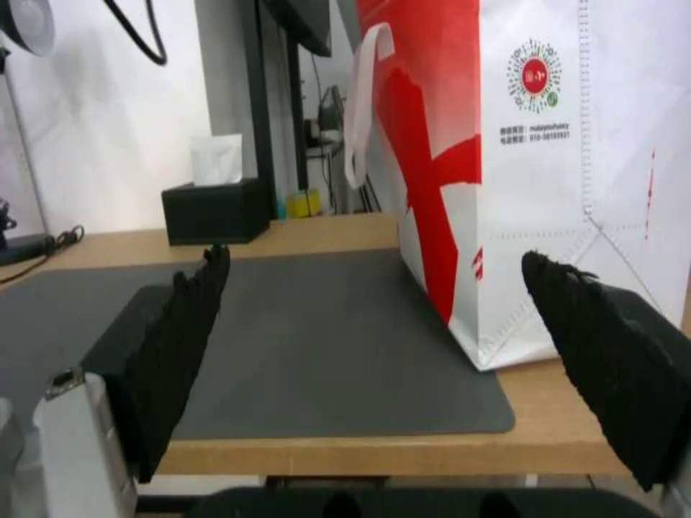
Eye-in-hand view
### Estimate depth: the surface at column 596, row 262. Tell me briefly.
Close to 0.310 metres.

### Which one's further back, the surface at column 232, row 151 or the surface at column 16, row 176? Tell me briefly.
Looks like the surface at column 16, row 176.

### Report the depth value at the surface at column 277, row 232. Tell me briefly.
0.817 metres.

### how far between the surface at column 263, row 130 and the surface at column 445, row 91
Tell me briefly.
Close to 0.770 metres.

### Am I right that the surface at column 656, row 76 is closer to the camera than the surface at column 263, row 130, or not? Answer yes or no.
Yes.

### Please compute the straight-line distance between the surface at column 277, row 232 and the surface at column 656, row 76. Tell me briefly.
Just about 0.677 metres.

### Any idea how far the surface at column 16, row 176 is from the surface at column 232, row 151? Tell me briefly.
Just about 0.642 metres.

